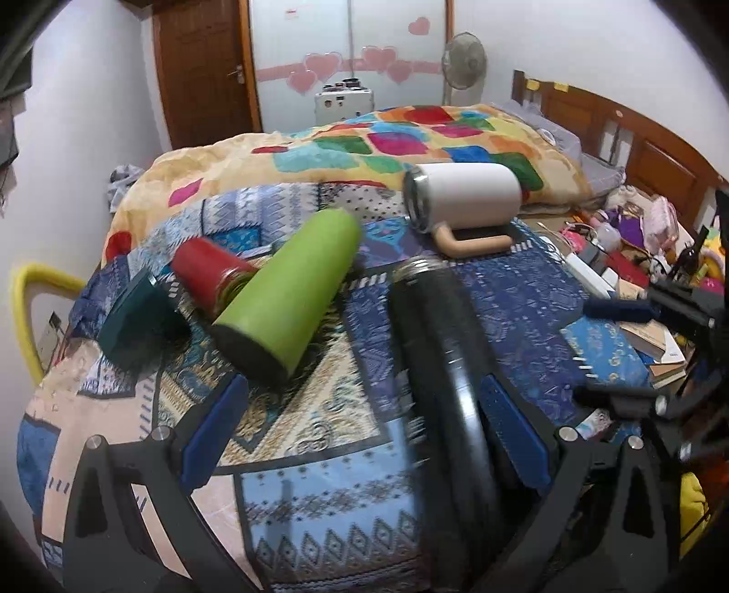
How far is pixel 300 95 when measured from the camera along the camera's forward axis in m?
1.588

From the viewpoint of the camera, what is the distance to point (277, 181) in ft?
1.603

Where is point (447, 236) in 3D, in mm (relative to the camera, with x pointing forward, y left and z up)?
(287, -88, 62)

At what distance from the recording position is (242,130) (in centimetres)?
207.4

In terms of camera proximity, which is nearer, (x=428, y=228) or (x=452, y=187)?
(x=452, y=187)

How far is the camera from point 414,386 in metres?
0.143

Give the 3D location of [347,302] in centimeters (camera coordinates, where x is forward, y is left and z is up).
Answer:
(25.3, 1.5, -0.8)

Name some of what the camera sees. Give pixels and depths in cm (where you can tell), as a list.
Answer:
- door (205,69)
- green flask (292,292): 18.8 cm
- fan (465,59)
- red cup (205,274): 21.2 cm
- long black flask (442,365): 13.5 cm
- dark green cup (137,319): 17.9 cm

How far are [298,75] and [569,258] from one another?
197.4cm

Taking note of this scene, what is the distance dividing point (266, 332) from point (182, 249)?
0.165 m

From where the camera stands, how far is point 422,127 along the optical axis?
2.747ft

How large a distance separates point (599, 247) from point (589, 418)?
1.864 feet

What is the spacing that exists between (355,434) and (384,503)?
5.0cm

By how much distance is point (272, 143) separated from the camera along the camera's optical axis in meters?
0.815

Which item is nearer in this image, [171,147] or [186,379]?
[186,379]

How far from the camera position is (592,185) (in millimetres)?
751

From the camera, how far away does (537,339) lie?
0.209 metres

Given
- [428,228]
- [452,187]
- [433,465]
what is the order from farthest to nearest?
[428,228], [452,187], [433,465]
